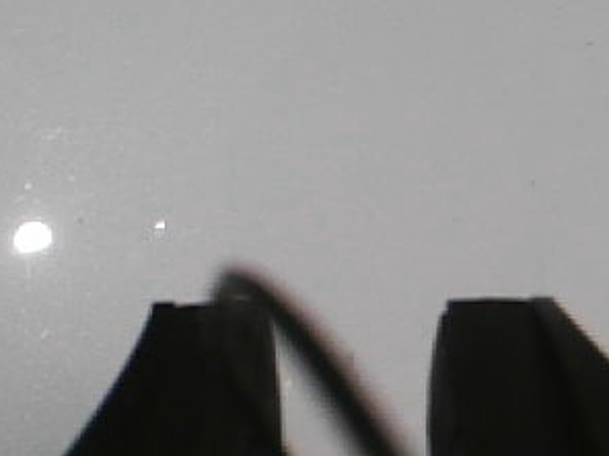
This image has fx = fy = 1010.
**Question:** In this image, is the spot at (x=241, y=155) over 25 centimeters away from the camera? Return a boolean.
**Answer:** True

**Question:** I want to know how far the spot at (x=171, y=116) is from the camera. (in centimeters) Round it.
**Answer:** Approximately 40 centimeters.

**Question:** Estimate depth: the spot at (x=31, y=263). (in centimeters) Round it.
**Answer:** I'd estimate 36 centimeters.

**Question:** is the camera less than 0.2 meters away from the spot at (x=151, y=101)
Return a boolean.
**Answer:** False

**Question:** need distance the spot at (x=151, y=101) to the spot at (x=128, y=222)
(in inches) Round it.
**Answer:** Estimated: 2 inches.

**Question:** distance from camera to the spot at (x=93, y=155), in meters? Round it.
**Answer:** About 0.39 meters.

